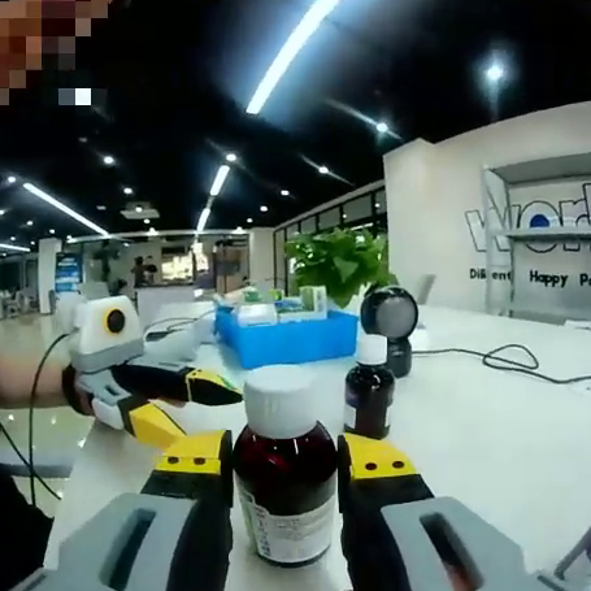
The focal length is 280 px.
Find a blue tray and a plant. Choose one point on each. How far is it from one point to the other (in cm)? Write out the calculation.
Blue tray: pixel (299, 340), depth ≈ 47.9 cm
Plant: pixel (342, 261), depth ≈ 74.3 cm
Difference across the image ≈ 21.7 cm
Depth difference = 74.3 − 47.9 = 26.4 cm
Distance = √(difference across the image² + depth difference²) = √(21.7² + 26.4²) = 34.2 cm
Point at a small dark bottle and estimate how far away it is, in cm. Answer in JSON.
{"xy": [285, 450], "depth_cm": 9.1}
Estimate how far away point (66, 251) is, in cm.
477.5
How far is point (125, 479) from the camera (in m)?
0.160
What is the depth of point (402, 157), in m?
3.047
